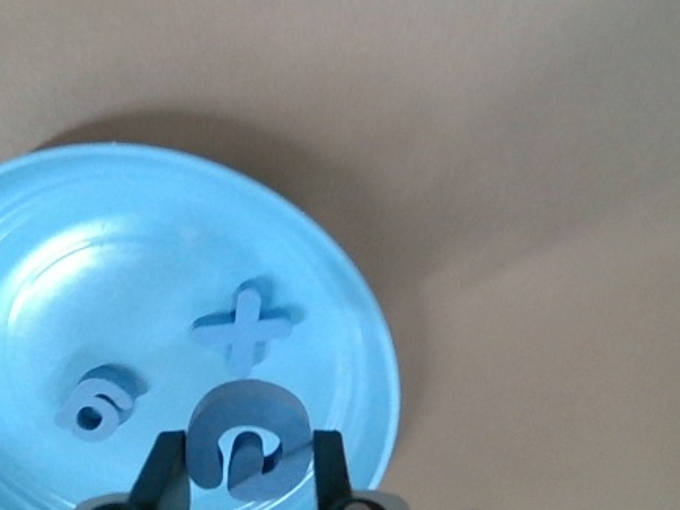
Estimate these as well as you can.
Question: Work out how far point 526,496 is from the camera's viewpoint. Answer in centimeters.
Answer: Around 28 centimeters.

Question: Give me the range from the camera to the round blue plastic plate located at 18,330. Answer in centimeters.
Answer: Around 23 centimeters.

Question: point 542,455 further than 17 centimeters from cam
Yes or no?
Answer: Yes.

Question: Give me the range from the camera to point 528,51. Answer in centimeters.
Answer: Around 21 centimeters.

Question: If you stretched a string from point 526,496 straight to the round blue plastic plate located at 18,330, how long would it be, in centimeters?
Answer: Around 23 centimeters.

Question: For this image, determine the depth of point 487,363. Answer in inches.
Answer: Around 10 inches.

